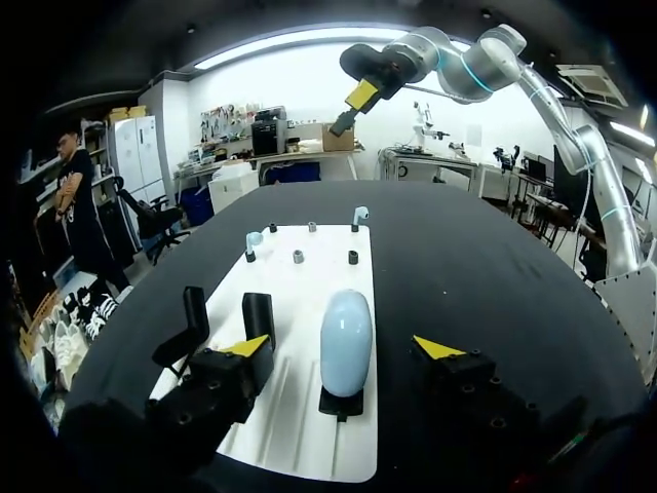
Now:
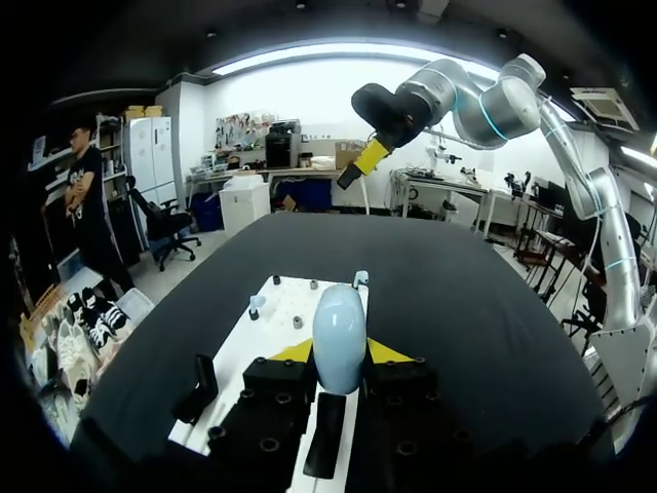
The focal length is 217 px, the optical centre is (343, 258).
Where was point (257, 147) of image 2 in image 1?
[243, 137]
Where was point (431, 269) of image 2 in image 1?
[429, 215]
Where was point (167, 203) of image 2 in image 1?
[157, 200]
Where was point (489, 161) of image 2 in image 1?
[476, 137]
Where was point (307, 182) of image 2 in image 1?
[295, 166]
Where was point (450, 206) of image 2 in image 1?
[440, 181]
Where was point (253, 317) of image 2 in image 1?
[249, 259]
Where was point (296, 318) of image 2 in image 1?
[296, 252]
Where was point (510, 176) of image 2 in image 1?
[499, 150]
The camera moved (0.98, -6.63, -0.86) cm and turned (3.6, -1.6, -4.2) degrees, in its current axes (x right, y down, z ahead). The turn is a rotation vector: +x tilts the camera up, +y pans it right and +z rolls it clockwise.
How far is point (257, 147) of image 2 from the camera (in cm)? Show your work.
In image 1: (243, 137)
Lens distortion: too large to triangulate
Estimated depth ≈ 276.3 cm
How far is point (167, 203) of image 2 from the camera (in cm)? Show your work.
In image 1: (157, 200)
Lens distortion: too large to triangulate
Estimated depth ≈ 186.1 cm
